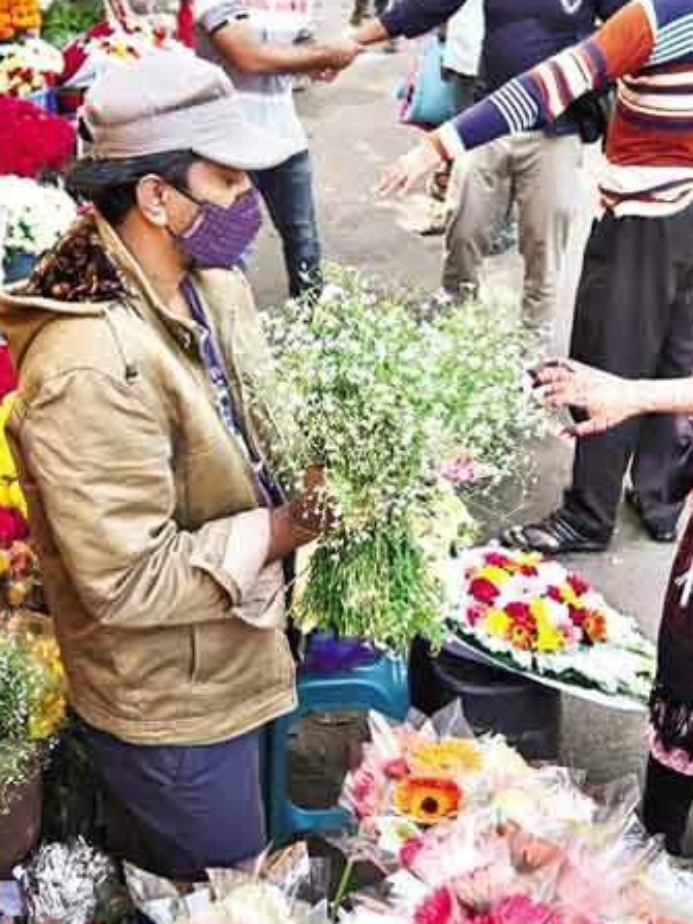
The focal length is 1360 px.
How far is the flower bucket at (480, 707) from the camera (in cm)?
333.2
